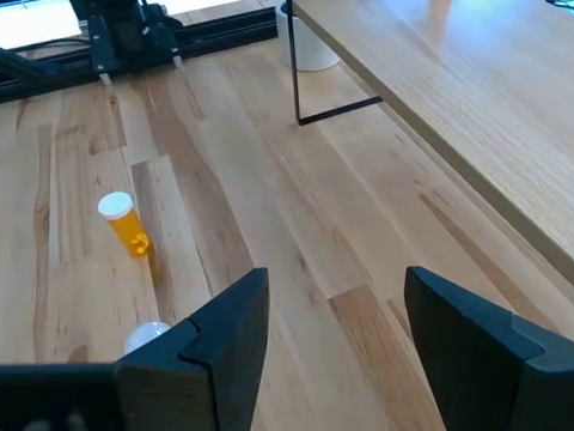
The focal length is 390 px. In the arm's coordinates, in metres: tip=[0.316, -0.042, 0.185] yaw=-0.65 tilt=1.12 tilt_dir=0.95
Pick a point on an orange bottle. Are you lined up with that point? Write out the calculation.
Orange bottle: at (127, 224)
Where the gripper would land if lowered vertically: below the picture
Error right in the picture ≈ -0.173 m
Error up in the picture ≈ 0.156 m
Picture right, in the arm's axes = (cos(yaw), sin(yaw)) = (cos(-0.65), sin(-0.65)) = (0.796, -0.605)
Picture up, in the arm's axes = (-sin(yaw), cos(yaw)) = (0.605, 0.796)
Move = error right × picture right + error up × picture up = -0.173 × (0.796, -0.605) + 0.156 × (0.605, 0.796) = (-0.043, 0.229) m
Target = tip + move = (0.316, -0.042) + (-0.043, 0.229) = (0.273, 0.187) m
Length of the move = √((-0.043)² + 0.229²) = 0.233 m
Lined up (within 0.02 m)? 0.233 ≥ 0.02, so no
